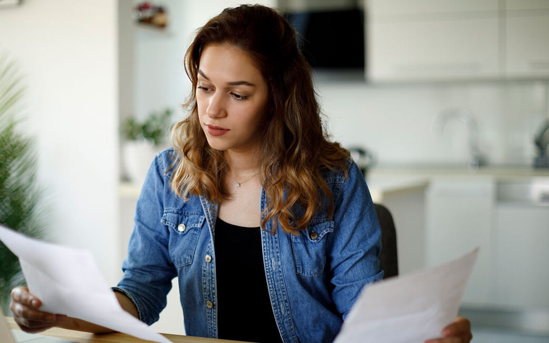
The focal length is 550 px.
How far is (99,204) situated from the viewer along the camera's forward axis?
261 cm

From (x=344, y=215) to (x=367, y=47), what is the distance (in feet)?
9.72

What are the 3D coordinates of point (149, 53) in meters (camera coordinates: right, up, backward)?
(-1.06, 1.00, -4.64)

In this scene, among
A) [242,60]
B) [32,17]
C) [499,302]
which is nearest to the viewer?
[242,60]

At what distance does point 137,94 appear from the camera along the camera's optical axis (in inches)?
186

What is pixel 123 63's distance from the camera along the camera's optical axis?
258cm

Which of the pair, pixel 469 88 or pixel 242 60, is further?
pixel 469 88

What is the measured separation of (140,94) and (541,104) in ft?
10.5

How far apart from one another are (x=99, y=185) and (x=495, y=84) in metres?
3.00

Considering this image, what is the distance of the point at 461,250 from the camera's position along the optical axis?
3676 mm

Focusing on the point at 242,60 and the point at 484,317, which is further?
the point at 484,317

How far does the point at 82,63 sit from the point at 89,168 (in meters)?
0.50

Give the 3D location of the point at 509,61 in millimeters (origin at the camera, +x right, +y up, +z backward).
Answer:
(1595, 748, -3712)

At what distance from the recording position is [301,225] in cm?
120

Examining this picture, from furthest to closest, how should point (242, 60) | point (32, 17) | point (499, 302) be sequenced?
point (499, 302), point (32, 17), point (242, 60)

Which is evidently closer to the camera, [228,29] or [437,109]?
[228,29]

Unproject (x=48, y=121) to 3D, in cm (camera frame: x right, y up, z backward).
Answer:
(-110, 24, -266)

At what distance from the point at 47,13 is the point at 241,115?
1906mm

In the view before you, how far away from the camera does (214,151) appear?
1.34m

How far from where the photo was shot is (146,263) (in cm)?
124

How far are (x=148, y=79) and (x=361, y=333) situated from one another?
4258 millimetres

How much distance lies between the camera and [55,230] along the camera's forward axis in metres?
2.71

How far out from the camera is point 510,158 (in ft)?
13.5
